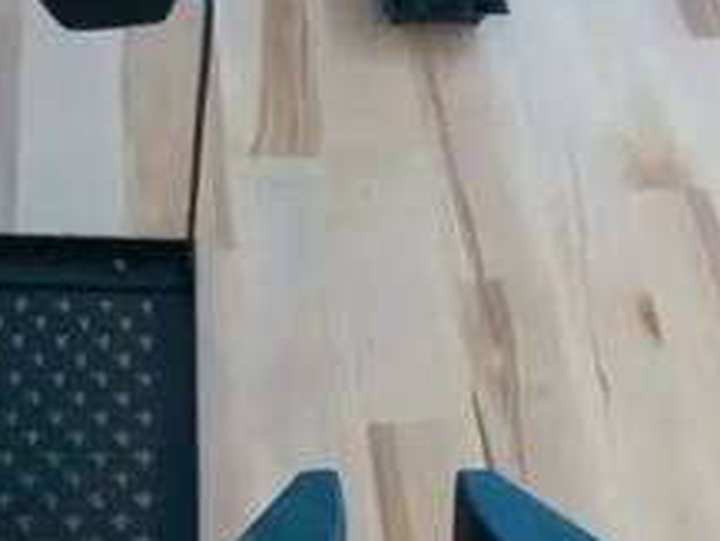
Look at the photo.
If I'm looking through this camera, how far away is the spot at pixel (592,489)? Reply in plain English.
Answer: Maybe 40.9 cm.
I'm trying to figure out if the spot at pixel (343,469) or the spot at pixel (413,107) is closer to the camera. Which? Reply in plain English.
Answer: Closer: the spot at pixel (343,469)
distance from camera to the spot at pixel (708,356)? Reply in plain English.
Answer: Maybe 45.4 cm.
